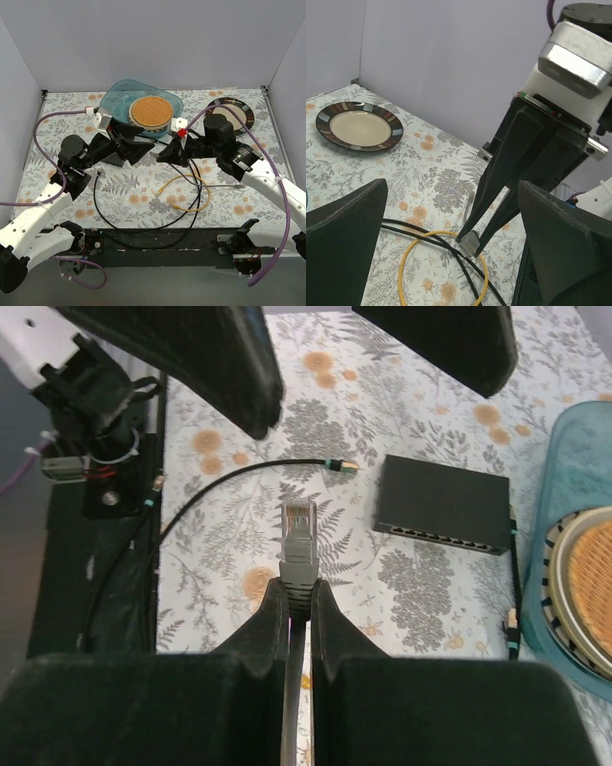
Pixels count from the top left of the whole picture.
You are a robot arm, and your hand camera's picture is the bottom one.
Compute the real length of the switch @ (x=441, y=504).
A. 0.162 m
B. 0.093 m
A.
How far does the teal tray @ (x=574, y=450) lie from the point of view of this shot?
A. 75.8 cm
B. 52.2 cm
B.
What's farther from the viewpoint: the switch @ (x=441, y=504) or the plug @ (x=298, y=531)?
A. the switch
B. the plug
A.
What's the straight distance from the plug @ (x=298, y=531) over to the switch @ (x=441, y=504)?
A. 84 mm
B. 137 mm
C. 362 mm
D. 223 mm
C.
